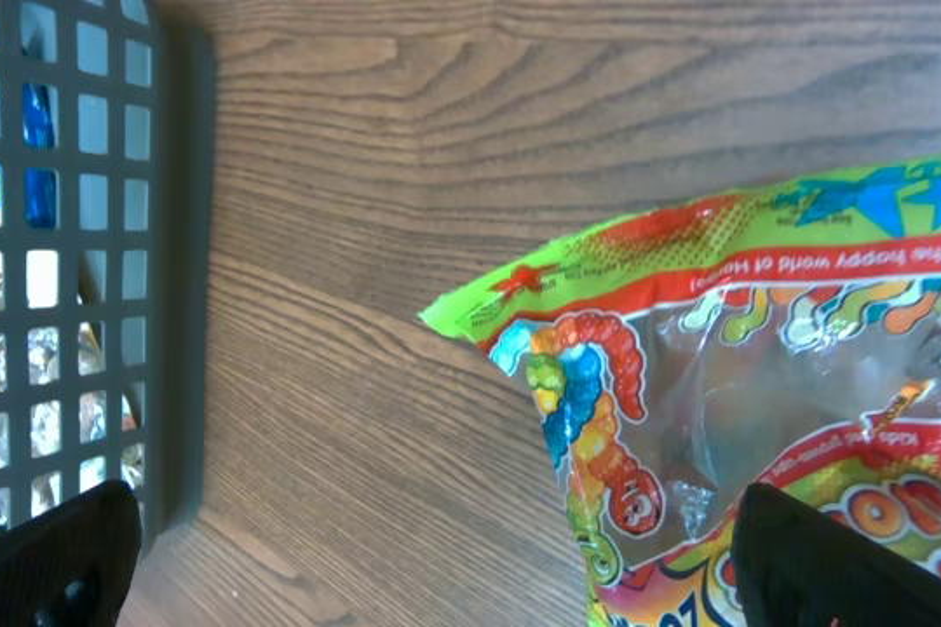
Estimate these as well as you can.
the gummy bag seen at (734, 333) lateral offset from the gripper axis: 7.3cm to the right
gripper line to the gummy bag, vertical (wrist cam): 0.9cm up
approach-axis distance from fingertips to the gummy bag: 4.8cm
